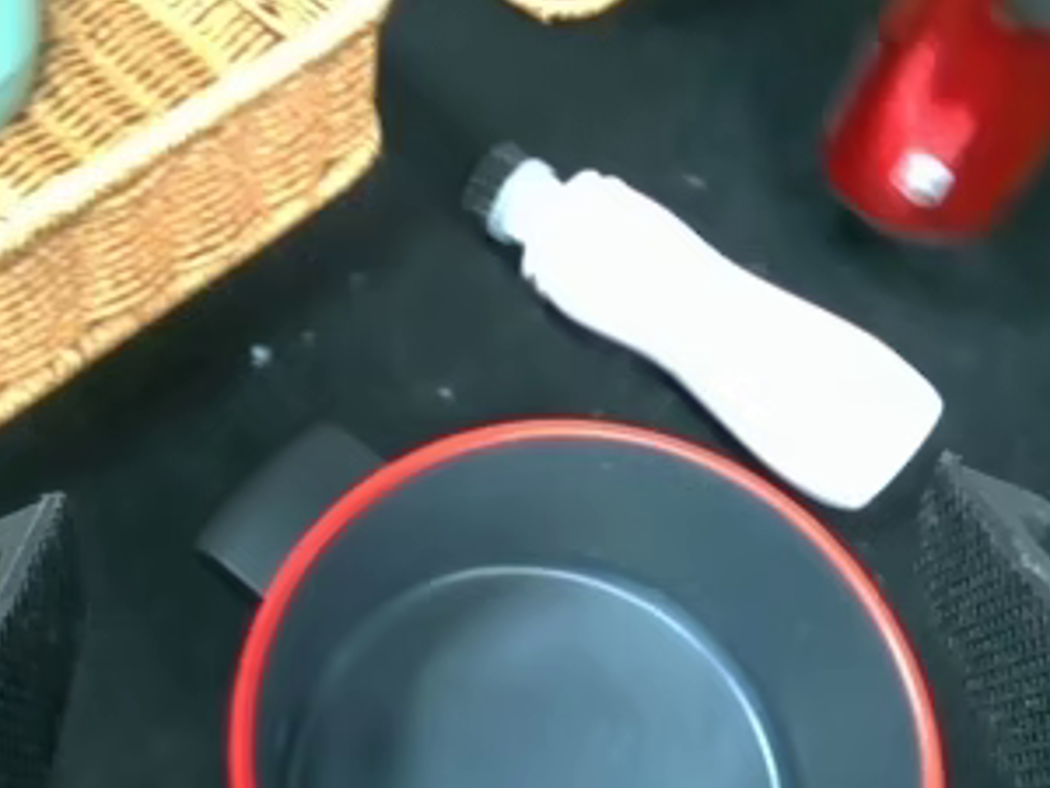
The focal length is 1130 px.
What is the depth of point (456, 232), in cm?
36.3
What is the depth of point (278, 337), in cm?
34.3
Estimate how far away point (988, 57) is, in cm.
27.6
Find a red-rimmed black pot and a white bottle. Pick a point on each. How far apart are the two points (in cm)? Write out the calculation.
Red-rimmed black pot: pixel (589, 754), depth ~ 29.8 cm
White bottle: pixel (831, 408), depth ~ 30.8 cm
Difference across the image ~ 11.5 cm
Depth difference = 30.8 - 29.8 = 1.0 cm
Distance = sqrt(difference across the image**2 + depth difference**2) = sqrt(11.5**2 + 1.0**2) = 11.5 cm
